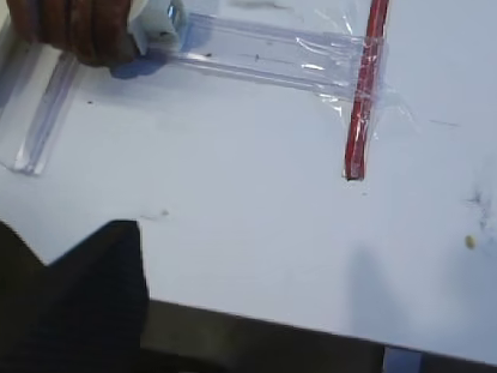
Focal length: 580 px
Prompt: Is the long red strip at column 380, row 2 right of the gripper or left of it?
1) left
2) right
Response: 2) right

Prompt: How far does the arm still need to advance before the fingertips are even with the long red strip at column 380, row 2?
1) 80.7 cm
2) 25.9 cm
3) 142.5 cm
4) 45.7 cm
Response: 2) 25.9 cm

